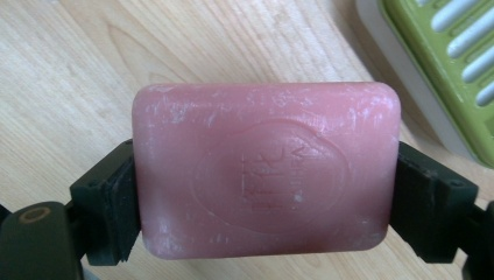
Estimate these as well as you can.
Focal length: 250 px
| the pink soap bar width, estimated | 4.7 cm |
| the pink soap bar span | 7.1 cm |
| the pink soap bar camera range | 6.5 cm |
